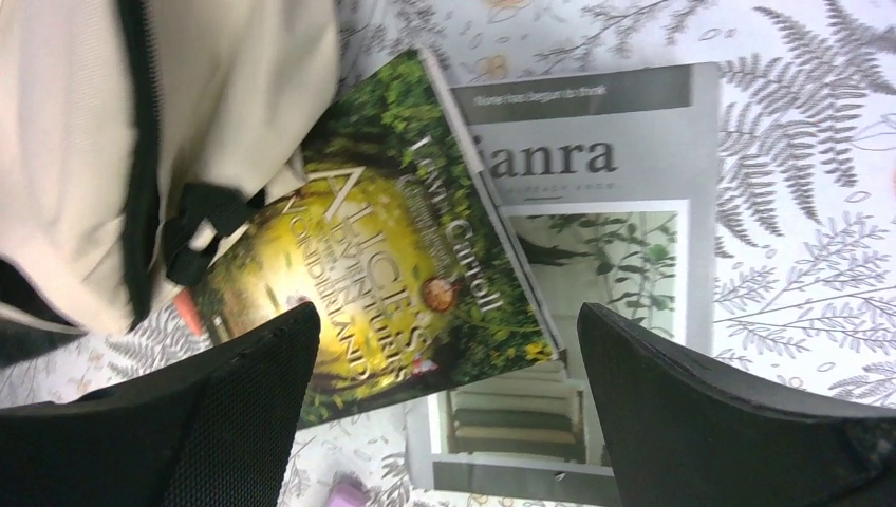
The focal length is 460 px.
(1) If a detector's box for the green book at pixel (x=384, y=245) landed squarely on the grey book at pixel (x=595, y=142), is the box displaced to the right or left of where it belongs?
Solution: right
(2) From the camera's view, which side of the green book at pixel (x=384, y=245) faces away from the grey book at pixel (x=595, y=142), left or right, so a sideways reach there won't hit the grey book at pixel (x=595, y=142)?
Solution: left
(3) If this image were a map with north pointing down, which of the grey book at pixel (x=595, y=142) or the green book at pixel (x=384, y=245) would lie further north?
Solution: the green book
